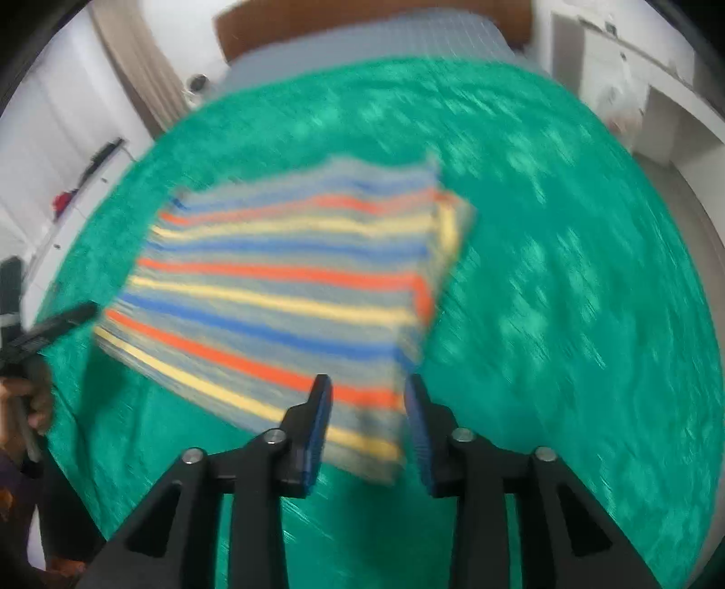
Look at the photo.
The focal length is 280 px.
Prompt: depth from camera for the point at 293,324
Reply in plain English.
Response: The point at 293,324 sits 19.3 cm from the camera.

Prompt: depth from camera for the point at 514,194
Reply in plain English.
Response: The point at 514,194 sits 21.9 cm from the camera.

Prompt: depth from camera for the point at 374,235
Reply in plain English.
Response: The point at 374,235 sits 21.7 cm from the camera.

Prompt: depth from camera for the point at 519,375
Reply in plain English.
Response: The point at 519,375 sits 15.2 cm from the camera.

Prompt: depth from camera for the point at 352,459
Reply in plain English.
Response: The point at 352,459 sits 14.5 cm from the camera.

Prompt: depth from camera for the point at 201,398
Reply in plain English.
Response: The point at 201,398 sits 17.8 cm from the camera.

